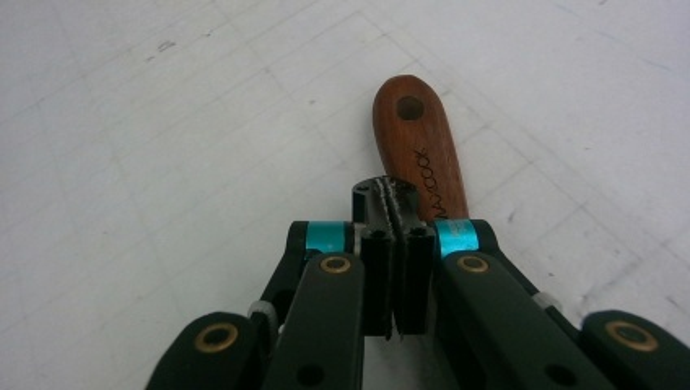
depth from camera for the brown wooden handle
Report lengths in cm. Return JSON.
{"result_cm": 11.2}
